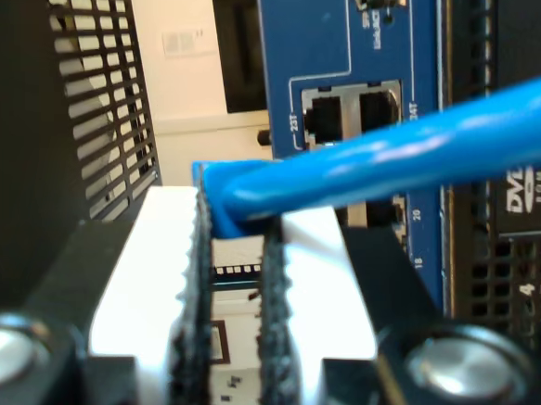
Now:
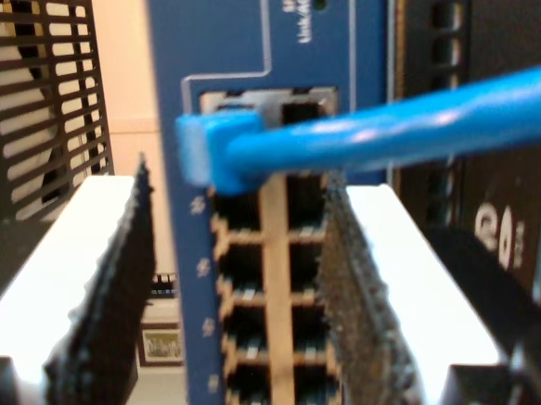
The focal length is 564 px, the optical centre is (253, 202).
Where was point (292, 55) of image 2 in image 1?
[368, 58]
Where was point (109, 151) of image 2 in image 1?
[154, 151]
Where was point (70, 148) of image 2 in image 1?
[125, 149]
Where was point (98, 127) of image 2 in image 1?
[144, 130]
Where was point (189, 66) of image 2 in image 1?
[292, 70]
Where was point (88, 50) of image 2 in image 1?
[132, 59]
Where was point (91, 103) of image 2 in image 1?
[138, 107]
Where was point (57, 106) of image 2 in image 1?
[114, 111]
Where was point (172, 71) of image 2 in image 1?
[279, 75]
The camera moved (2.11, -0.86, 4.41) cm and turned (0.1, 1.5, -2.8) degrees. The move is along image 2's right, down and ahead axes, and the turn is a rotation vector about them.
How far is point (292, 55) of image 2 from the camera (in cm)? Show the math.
In image 1: (368, 58)
Lens distortion: small
Without the rotation = (368, 58) rotated by (-0.1, -1.5, 2.8) degrees = (359, 65)
Parallax in x = 359 - 292 = 67 px
Pixels from centre = 359 - 253 = 106 px
Depth = (focal length * move right - pixels from centre * move ahead) / parallax = (564 * 2.11 - 106 * 4.41) / 67 = (1190.04 - 467.46) / 67 = 722.58 / 67 = 10.8 cm
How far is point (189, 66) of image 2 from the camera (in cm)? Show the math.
In image 1: (292, 70)
Lens distortion: small
Without the rotation = (292, 70) rotated by (-0.1, -1.5, 2.8) degrees = (284, 73)
Parallax in x = 284 - 189 = 95 px
Pixels from centre = 284 - 253 = 31 px
Depth = (focal length * move right - pixels from centre * move ahead) / parallax = (564 * 2.11 - 31 * 4.41) / 95 = (1190.04 - 136.71) / 95 = 1053.33 / 95 = 11.1 cm
